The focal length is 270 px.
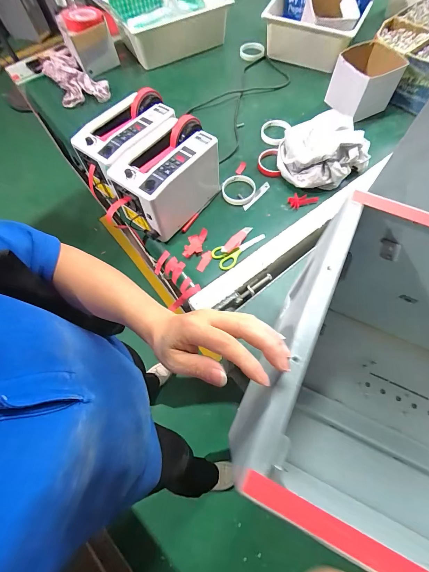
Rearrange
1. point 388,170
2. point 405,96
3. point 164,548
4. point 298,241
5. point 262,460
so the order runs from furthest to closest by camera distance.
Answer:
point 164,548 > point 405,96 > point 298,241 > point 388,170 > point 262,460

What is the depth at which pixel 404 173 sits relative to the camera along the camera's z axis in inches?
19.37

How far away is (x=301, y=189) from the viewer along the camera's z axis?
67.3cm

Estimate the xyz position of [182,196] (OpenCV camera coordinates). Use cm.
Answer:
(-7.8, -22.0, 66.5)

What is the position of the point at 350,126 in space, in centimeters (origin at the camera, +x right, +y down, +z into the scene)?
(32.8, -38.5, 65.6)

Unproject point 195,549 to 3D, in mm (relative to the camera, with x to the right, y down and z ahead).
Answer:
(-70, 976, 1006)

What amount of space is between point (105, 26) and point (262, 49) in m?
0.509

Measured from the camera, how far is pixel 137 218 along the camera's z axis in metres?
0.619

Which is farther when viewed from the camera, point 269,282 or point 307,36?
point 307,36

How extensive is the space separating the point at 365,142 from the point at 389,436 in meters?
0.648

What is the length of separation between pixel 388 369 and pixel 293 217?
378 mm

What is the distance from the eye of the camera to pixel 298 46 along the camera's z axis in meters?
0.849

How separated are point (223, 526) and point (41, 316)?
1.209m

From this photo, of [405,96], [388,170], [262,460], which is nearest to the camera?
[262,460]

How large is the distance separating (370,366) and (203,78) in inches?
41.38

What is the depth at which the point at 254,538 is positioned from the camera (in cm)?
101.1

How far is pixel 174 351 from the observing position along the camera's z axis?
9.03 inches

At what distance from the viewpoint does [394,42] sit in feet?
2.502

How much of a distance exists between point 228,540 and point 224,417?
1.384ft

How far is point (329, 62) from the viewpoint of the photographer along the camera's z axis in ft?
2.894

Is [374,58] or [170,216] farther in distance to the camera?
[374,58]

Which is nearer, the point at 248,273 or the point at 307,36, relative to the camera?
the point at 248,273

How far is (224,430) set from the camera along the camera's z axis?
111.3 cm
